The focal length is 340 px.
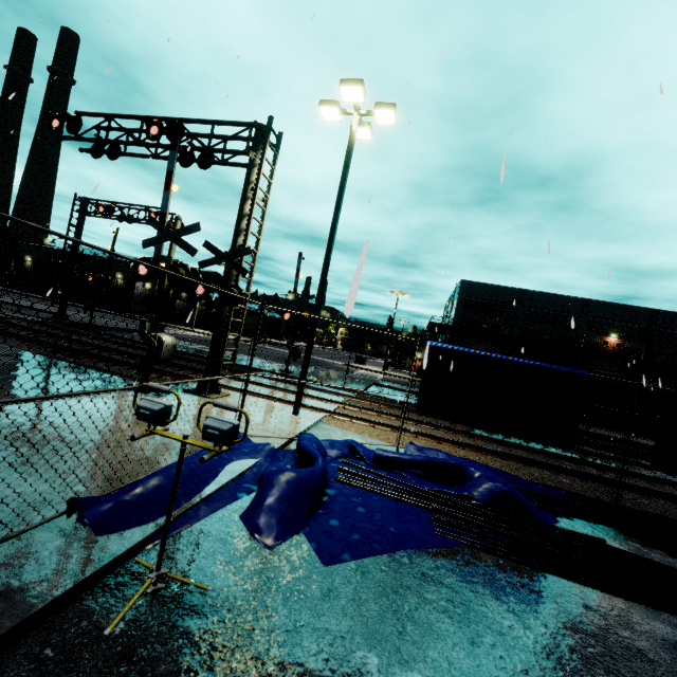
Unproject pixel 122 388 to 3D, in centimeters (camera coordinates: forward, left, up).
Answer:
(424, 271, -63)

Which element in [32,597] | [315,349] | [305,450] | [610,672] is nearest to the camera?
[32,597]

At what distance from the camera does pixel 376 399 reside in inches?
682

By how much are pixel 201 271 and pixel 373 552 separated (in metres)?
59.8

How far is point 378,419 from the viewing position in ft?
42.0

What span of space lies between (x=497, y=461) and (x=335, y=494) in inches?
249

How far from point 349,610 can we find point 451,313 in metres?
56.8

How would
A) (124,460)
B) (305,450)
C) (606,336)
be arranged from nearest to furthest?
(124,460) < (305,450) < (606,336)

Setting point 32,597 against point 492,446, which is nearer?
point 32,597

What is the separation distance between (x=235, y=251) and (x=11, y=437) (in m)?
6.87

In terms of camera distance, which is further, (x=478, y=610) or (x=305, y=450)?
(x=305, y=450)

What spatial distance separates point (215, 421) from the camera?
3.11 meters

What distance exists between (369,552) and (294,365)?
81.7 feet

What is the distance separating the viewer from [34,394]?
8.44m

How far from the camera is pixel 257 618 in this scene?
3178 millimetres

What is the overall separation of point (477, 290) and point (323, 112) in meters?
43.2

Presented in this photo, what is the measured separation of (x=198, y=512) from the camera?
15.0 feet

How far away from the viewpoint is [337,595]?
12.1ft

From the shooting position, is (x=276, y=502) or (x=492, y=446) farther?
(x=492, y=446)

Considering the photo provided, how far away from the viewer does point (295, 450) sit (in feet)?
24.3

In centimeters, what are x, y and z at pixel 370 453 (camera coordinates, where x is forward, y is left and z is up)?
(843, -80, -286)

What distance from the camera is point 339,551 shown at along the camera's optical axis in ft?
14.3

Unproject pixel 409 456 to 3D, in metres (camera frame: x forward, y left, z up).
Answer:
(7.36, -1.55, -2.56)
